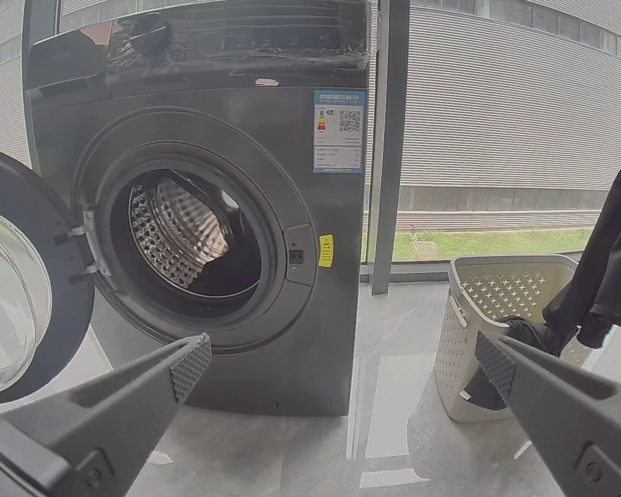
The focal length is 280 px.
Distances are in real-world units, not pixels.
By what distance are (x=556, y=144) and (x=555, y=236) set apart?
0.480 metres

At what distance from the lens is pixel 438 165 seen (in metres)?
0.971

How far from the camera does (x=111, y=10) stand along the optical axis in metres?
0.753

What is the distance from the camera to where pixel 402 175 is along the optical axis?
1005 millimetres

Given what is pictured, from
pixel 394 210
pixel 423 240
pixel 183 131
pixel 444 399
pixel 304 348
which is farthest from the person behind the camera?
pixel 423 240

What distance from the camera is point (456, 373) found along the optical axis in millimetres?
579

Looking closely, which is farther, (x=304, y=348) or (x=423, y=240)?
(x=423, y=240)

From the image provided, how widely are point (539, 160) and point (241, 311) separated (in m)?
1.254

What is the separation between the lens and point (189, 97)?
33.3cm

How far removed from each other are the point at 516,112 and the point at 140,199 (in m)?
1.259

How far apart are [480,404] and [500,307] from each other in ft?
1.074

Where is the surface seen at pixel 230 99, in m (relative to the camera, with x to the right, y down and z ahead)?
(-0.109, -0.190, 0.333)

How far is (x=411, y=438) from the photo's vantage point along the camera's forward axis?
0.600 meters

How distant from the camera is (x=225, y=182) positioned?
394 millimetres

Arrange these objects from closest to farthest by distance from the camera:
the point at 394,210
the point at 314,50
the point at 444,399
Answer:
1. the point at 314,50
2. the point at 444,399
3. the point at 394,210

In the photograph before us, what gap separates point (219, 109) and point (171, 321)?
0.411 metres

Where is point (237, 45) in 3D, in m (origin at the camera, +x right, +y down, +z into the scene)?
(-0.098, -0.250, 0.295)

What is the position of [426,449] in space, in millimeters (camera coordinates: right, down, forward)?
(252, 479, 567)

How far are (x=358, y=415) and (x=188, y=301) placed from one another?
1.599 feet

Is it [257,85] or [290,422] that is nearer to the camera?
[257,85]

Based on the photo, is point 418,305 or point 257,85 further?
point 418,305

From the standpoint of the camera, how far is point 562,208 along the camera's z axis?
1.041 meters

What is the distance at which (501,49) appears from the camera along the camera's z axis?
0.732 metres
